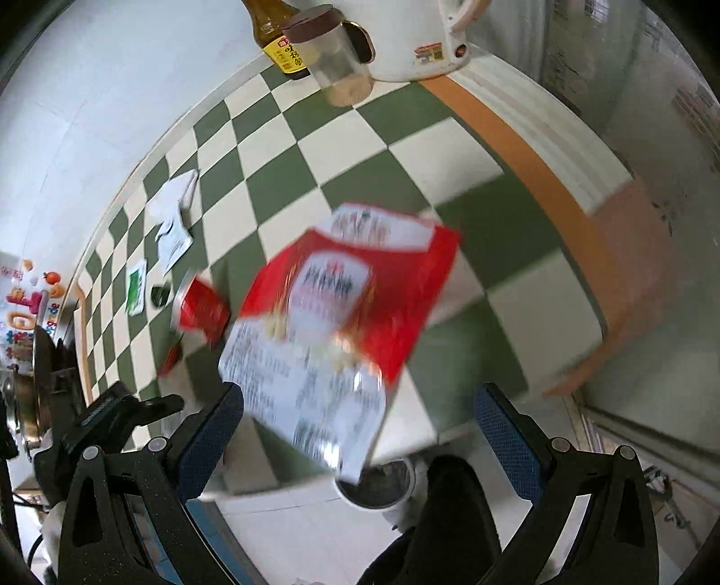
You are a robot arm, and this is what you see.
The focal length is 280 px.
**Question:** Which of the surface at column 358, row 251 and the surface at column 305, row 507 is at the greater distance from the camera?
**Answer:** surface at column 305, row 507

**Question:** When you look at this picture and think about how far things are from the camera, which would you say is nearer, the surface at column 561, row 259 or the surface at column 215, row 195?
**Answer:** surface at column 561, row 259

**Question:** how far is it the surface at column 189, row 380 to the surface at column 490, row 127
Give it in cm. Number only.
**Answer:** 40.6

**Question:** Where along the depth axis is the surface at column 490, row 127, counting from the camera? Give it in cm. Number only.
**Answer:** 19.6

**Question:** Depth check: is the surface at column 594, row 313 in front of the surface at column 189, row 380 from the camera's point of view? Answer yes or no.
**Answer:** Yes

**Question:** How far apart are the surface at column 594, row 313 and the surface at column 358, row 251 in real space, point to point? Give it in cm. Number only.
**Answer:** 19.4

